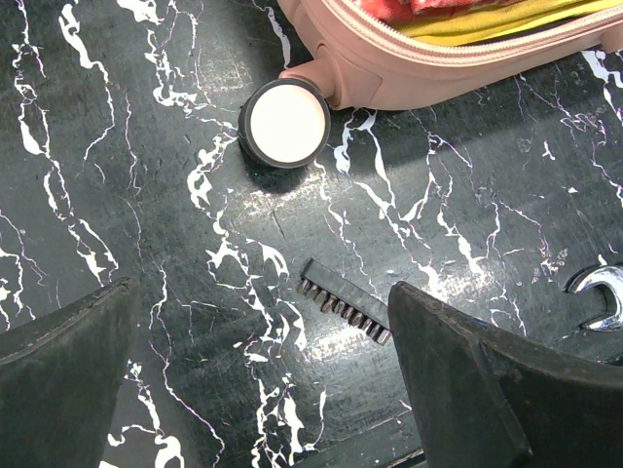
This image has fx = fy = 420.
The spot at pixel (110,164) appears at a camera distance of 11.3 in.
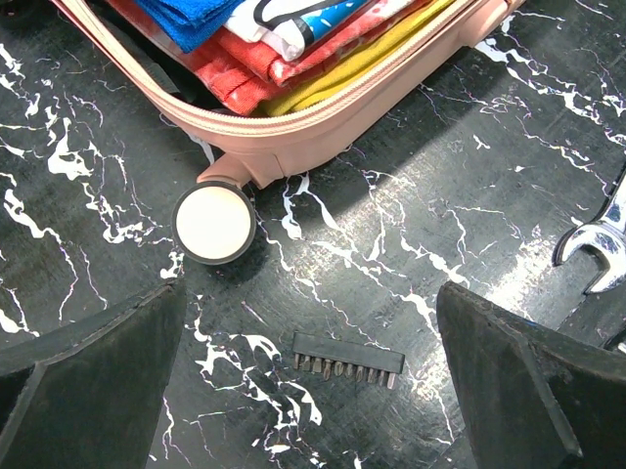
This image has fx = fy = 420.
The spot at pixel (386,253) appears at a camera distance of 12.3 in.
